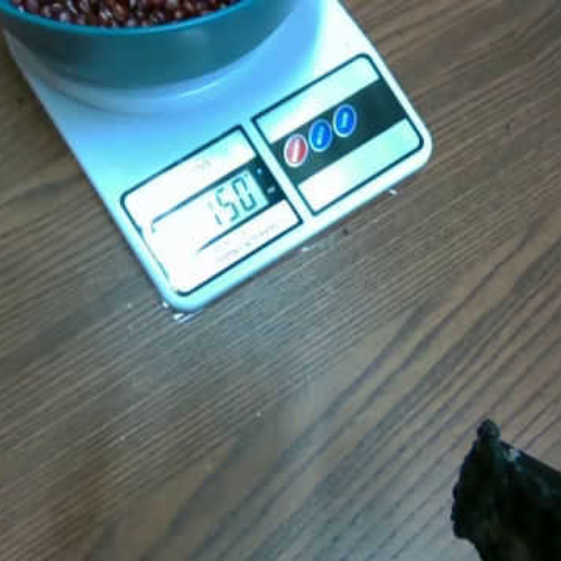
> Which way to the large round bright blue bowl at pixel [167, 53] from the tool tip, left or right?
left
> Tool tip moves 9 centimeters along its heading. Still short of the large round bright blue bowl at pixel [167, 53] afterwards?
yes
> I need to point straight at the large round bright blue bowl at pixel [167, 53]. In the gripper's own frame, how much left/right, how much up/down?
left by 21 millimeters and up by 66 millimeters
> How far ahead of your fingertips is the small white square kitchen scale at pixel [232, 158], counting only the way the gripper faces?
169 millimeters
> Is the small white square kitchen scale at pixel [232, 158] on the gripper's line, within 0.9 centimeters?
no
